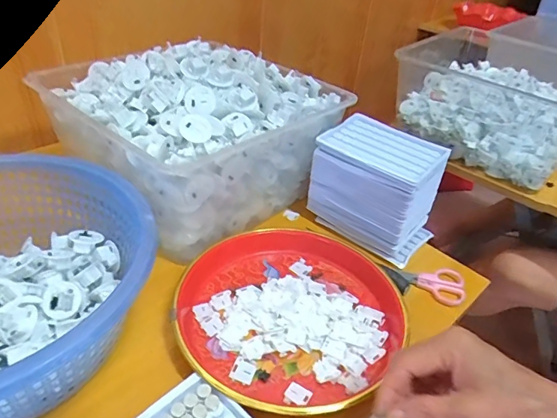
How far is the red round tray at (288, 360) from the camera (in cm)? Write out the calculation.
Endpoints: (173, 319), (407, 319)
Actual size ≈ 23.3 cm
Size in pixels = 407 - 173 = 234 px
Focal length ≈ 440 px
Depth = focal length * actual size / size in pixels = 440 * 23.3 / 234 = 43.8 cm
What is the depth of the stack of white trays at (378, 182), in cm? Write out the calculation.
Endpoints: (311, 161), (431, 209)
Actual size ≈ 16.1 cm
Size in pixels = sqrt((431 - 311)^2 + (209 - 161)^2) = 129 px
Depth = focal length * actual size / size in pixels = 440 * 16.1 / 129 = 54.9 cm
